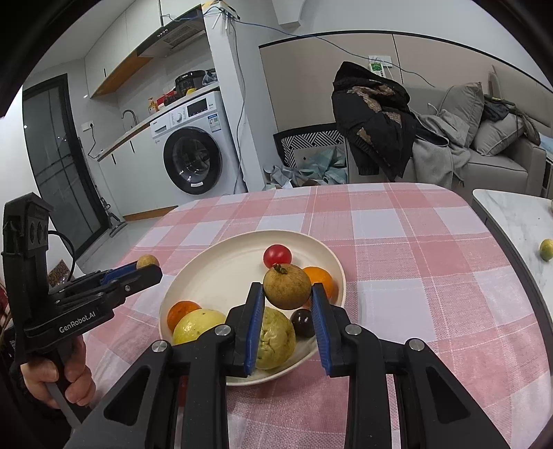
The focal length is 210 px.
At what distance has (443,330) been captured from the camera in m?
0.14

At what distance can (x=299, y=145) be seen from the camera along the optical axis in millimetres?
1576

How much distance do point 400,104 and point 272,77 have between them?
1.05m

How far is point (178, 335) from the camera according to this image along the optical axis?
132 millimetres

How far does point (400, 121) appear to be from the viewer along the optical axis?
2.363 feet

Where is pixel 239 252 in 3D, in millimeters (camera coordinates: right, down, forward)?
(-63, 19, 279)

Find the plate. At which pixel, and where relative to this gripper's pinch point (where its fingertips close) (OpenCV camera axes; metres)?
[194, 276], offset (-0.120, 0.012, 0.121)

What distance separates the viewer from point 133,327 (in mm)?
208

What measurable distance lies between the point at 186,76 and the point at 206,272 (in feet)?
5.70

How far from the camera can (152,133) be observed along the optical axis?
3.806 feet

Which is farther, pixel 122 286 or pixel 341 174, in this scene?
pixel 341 174

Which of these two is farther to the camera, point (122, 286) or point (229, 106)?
point (229, 106)

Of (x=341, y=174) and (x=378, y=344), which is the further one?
(x=341, y=174)

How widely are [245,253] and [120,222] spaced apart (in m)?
2.55

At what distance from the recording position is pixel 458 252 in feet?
0.66

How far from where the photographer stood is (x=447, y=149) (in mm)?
704

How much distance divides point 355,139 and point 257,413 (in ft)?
2.80

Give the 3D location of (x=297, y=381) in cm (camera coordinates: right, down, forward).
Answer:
(0.9, 11.3, 14.0)
